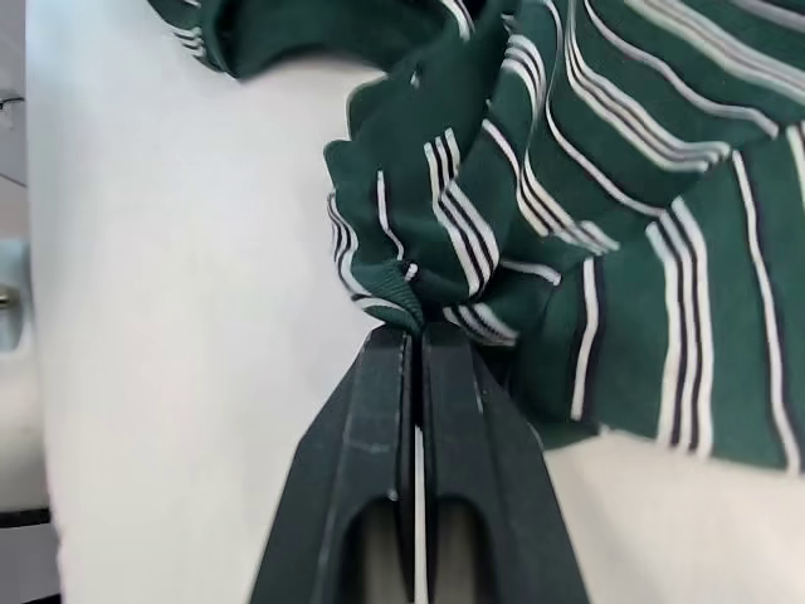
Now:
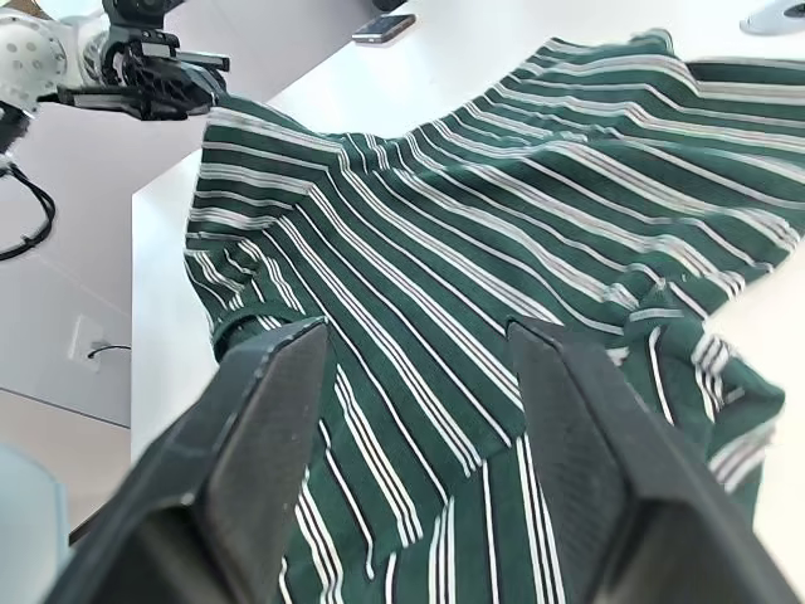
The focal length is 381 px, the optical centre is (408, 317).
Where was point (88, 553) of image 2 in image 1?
on the gripper
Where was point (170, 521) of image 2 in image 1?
on the gripper
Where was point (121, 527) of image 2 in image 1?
on the gripper
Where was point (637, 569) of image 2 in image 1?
on the gripper
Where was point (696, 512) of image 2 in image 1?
on the gripper
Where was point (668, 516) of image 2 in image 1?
on the gripper
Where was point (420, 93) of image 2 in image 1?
out of view
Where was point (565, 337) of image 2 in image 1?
on the gripper
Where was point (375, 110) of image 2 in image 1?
out of view
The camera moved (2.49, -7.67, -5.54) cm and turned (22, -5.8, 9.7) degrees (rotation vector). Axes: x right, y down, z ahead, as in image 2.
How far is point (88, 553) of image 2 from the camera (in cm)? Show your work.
In image 1: it moves with the camera, so can't triangulate
Depth by eye ≈ 4.5 cm
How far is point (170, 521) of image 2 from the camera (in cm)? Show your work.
In image 1: it moves with the camera, so can't triangulate
Depth by eye ≈ 5.0 cm
